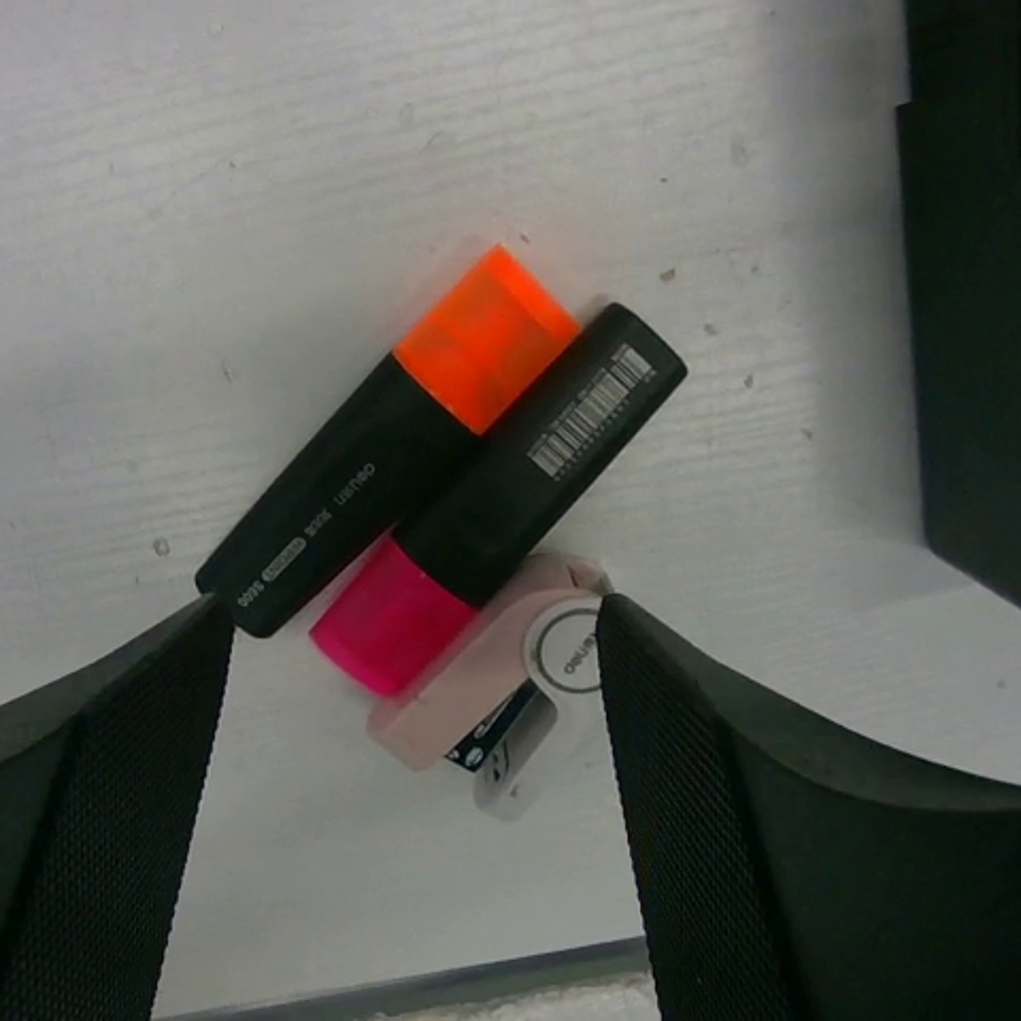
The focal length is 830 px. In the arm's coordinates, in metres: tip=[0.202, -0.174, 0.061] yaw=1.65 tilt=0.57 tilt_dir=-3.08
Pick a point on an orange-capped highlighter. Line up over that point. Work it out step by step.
Orange-capped highlighter: pixel (400, 437)
Going straight down, the gripper lands at: (408, 576)
Gap right in the image ≈ -0.002 m
Gap up in the image ≈ 0.031 m
Image right, in the arm's axes = (cos(yaw), sin(yaw)) = (cos(1.65), sin(1.65)) = (-0.079, 0.997)
Image up, in the arm's axes = (-sin(yaw), cos(yaw)) = (-0.997, -0.079)
Move = gap right × image right + gap up × image up = -0.002 × (-0.079, 0.997) + 0.031 × (-0.997, -0.079) = (-0.031, -0.004) m
Goal = tip + move = (0.202, -0.174) + (-0.031, -0.004) = (0.171, -0.178) m
Distance to move = √((-0.031)² + (-0.004)²) = 0.031 m
Lined up before the move (within 0.02 m)? 0.031 ≥ 0.02, so no
